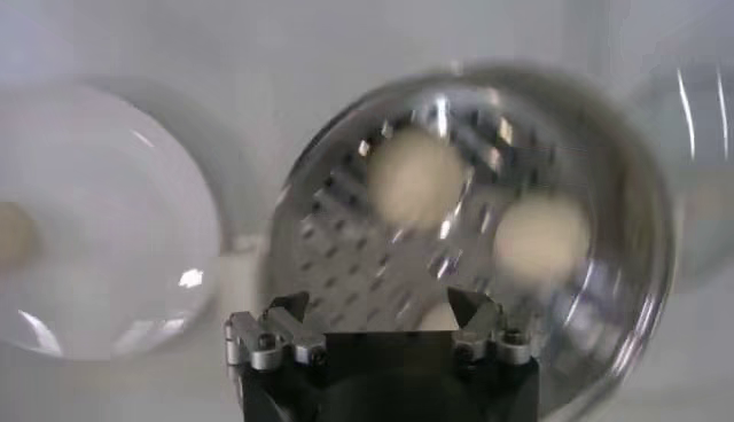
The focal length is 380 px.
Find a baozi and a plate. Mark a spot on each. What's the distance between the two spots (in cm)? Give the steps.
Baozi: at (419, 176), depth ~ 27.3 cm
Plate: at (104, 231), depth ~ 43.0 cm
Offset in the image plane ~ 34.3 cm
Depth offset = 43.0 - 27.3 = 15.7 cm
Distance = sqrt(offset in the image plane**2 + depth offset**2) = sqrt(34.3**2 + 15.7**2) = 37.7 cm
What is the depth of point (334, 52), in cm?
40.8
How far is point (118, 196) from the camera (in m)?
0.421
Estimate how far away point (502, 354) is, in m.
0.147
